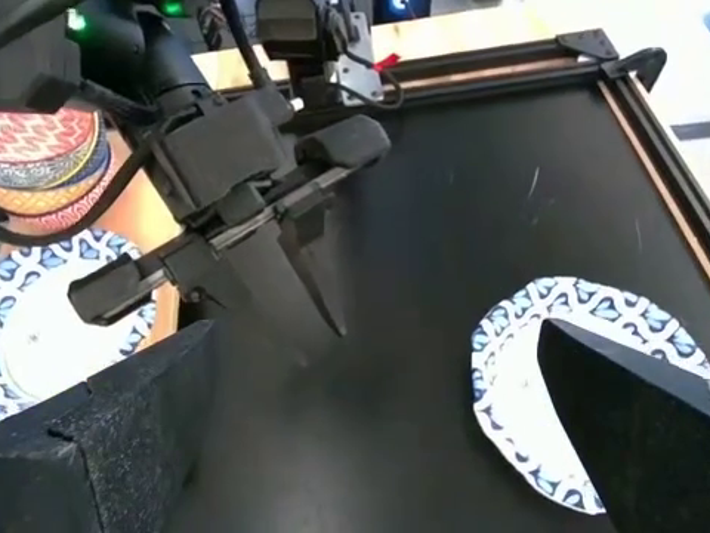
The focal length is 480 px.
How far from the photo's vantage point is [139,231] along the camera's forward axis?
1.699ft

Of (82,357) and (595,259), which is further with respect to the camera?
(595,259)

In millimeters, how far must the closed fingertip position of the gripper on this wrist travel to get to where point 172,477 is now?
52

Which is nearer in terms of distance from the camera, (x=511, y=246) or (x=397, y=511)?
(x=397, y=511)

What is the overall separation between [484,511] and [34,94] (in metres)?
0.392

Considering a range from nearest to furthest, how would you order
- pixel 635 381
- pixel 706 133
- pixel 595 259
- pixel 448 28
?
pixel 635 381 → pixel 595 259 → pixel 448 28 → pixel 706 133

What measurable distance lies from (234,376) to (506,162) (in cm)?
38.2

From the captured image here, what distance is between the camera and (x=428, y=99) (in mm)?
628

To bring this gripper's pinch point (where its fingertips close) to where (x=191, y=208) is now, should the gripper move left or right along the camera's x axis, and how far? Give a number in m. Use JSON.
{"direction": "left", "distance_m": 0.085}

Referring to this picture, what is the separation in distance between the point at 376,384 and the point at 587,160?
1.161 feet

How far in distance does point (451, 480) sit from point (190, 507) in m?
0.217

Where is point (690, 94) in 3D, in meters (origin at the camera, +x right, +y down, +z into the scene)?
(1.243, -0.639, 1.796)

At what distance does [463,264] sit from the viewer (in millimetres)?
495

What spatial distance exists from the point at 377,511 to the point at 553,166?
40.9cm

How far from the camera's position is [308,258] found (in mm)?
271

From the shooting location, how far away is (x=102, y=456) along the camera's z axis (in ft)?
0.199

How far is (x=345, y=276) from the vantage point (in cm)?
50.1

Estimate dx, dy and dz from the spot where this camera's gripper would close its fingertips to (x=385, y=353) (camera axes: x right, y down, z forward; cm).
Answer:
(2.0, 6.2, 34.3)

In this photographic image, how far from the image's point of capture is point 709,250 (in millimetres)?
474

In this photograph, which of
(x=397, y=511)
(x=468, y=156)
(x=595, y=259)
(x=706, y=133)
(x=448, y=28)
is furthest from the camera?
(x=706, y=133)

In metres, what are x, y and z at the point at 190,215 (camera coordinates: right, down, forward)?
(-0.080, -0.025, 0.233)

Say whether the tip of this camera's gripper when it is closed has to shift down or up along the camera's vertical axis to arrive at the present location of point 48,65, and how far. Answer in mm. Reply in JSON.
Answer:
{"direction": "up", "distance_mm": 93}

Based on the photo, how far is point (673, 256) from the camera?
47.8 centimetres

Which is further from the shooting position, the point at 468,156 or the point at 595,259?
the point at 468,156

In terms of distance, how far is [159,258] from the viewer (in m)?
0.236

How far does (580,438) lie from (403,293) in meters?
0.388

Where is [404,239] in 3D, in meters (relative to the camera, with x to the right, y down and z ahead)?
(0.053, -0.029, 0.518)
